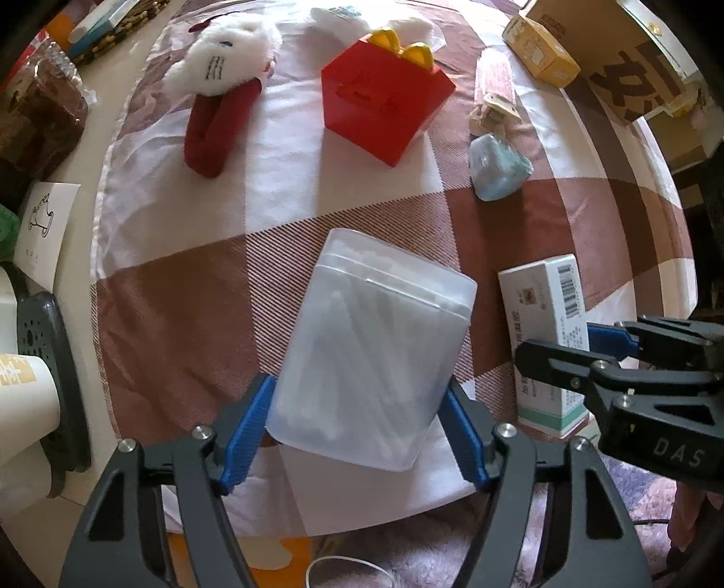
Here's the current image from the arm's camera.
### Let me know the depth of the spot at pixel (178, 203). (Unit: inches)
5.0 inches

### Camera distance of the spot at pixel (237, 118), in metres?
0.123 metres

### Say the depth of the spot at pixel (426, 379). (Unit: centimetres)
9.7 centimetres

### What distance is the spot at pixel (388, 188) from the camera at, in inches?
5.5 inches

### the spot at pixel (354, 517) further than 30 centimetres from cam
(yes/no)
no

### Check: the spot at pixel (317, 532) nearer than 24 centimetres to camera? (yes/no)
yes

